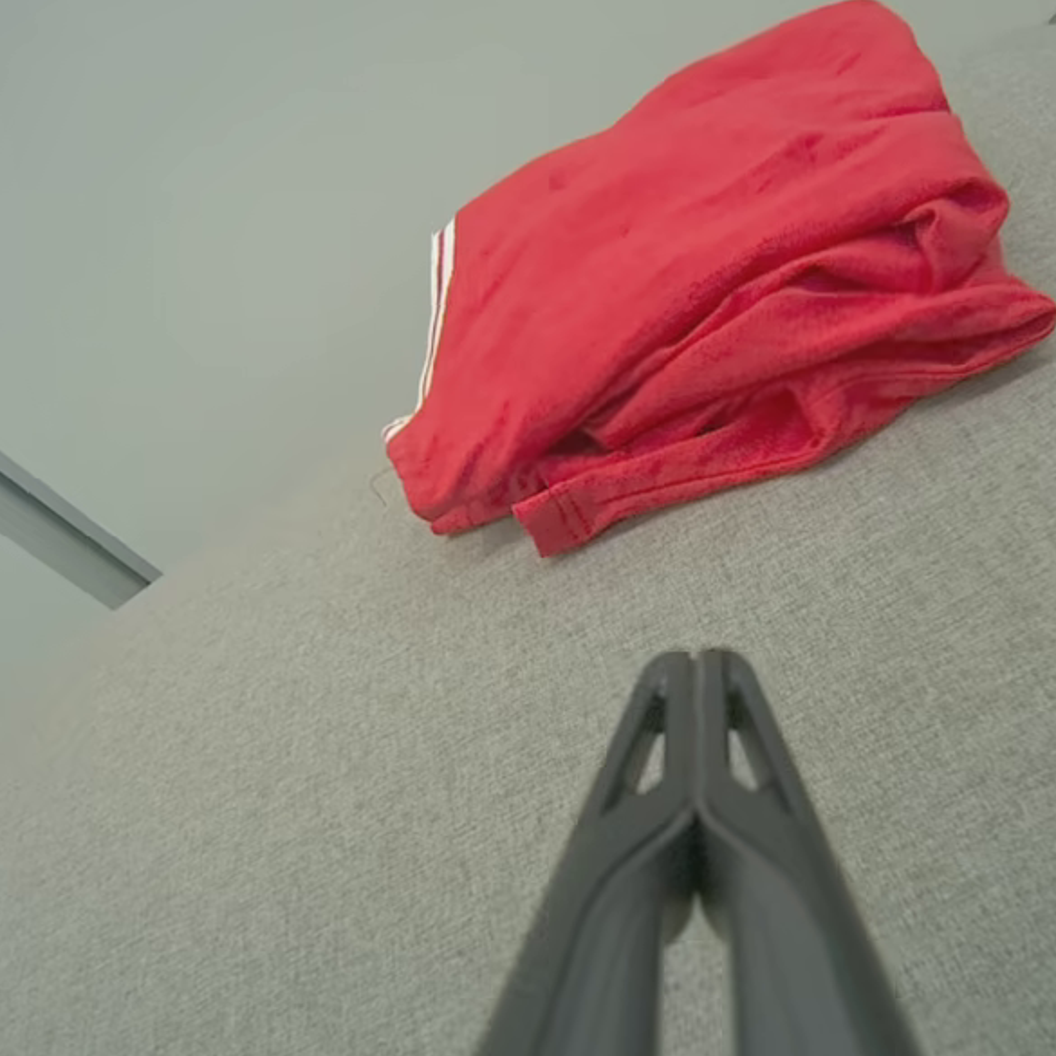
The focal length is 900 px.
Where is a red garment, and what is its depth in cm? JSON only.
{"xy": [724, 280], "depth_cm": 23.0}
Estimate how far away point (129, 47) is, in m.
0.589
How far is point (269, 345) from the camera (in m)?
0.739
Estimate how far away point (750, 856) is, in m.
0.074
